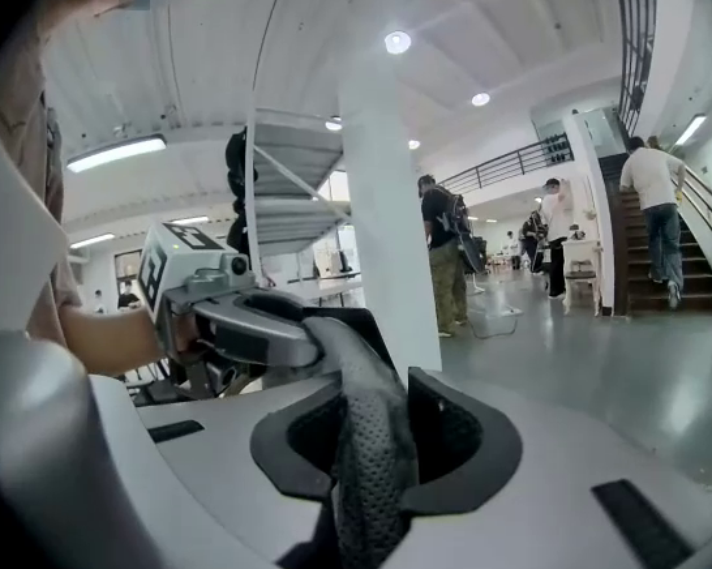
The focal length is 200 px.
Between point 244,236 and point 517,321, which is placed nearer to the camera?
point 244,236

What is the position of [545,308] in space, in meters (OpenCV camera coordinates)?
(2.163, 0.314, 1.641)

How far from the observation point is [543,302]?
1846 millimetres

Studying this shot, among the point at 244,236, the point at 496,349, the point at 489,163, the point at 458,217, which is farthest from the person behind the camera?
the point at 489,163

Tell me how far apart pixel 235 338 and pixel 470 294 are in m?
3.60

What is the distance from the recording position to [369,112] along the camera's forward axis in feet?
2.19

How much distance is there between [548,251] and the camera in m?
1.78

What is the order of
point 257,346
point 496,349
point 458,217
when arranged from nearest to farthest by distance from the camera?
point 257,346 < point 496,349 < point 458,217

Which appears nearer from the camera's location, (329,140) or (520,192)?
(329,140)

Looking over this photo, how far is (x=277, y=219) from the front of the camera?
3.401ft

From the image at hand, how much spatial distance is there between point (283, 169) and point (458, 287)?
5.907 feet

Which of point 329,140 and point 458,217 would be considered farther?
point 458,217

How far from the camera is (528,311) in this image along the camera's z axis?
5.760 feet

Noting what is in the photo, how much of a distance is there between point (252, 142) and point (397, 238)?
73.1cm

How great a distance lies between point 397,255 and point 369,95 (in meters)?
0.73

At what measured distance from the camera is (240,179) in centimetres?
70.6

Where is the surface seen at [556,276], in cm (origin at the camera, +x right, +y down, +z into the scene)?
(255.6, -7.9, 175.9)

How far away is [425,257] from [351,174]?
50.5cm

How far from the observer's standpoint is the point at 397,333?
77.0 cm

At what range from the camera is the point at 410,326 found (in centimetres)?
79.3

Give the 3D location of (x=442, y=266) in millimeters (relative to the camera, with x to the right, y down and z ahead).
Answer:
(790, -159, 1675)

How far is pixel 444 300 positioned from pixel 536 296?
173.2cm

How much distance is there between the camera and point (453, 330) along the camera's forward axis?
181.3 centimetres
